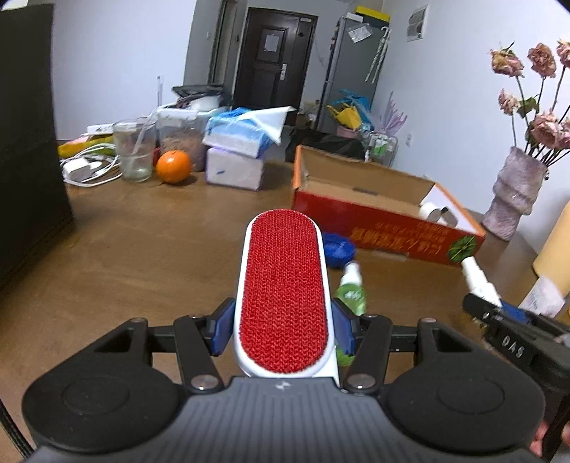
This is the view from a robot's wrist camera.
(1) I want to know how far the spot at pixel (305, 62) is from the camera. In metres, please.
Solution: Approximately 3.9 m.
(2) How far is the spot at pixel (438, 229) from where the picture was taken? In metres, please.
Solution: Estimated at 0.4 m.
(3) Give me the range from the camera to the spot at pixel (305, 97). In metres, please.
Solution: It's roughly 4.3 m from the lens.
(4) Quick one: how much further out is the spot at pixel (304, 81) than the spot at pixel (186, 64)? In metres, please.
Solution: 2.0 m farther.
